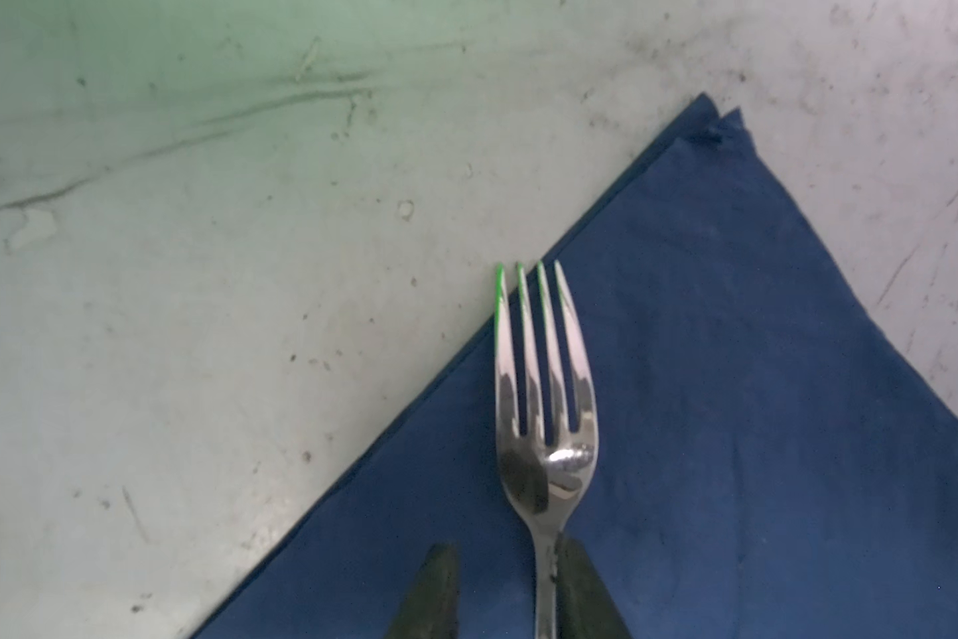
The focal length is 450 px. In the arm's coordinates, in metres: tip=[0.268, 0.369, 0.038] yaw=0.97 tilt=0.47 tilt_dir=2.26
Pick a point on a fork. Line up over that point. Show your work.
Fork: pixel (547, 468)
Where the gripper would land: (487, 524)
Error right in the picture ≈ 0.013 m
Error up in the picture ≈ 0.015 m
Picture right, in the arm's axes = (cos(yaw), sin(yaw)) = (cos(0.97), sin(0.97)) = (0.565, 0.825)
Picture up, in the arm's axes = (-sin(yaw), cos(yaw)) = (-0.825, 0.565)
Move = error right × picture right + error up × picture up = 0.013 × (0.565, 0.825) + 0.015 × (-0.825, 0.565) = (-0.005, 0.019) m
Goal = tip + move = (0.268, 0.369) + (-0.005, 0.019) = (0.263, 0.388) m
Length of the move = √((-0.005)² + 0.019²) = 0.01965 m
Lined up before moving (within 0.02 m)? 0.01965 < 0.02, so yes
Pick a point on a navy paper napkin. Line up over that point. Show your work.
Navy paper napkin: pixel (822, 579)
Where the gripper would land: (487, 524)
Error right in the picture ≈ 0.098 m
Error up in the picture ≈ -0.023 m
Picture right, in the arm's axes = (cos(yaw), sin(yaw)) = (cos(0.97), sin(0.97)) = (0.565, 0.825)
Picture up, in the arm's axes = (-sin(yaw), cos(yaw)) = (-0.825, 0.565)
Move = error right × picture right + error up × picture up = 0.098 × (0.565, 0.825) + (-0.023) × (-0.825, 0.565) = (0.074, 0.068) m
Goal = tip + move = (0.268, 0.369) + (0.074, 0.068) = (0.342, 0.437) m
Length of the move = √(0.074² + 0.068²) = 0.100 m
Lined up before moving (within 0.02 m)? 0.100 ≥ 0.02, so no
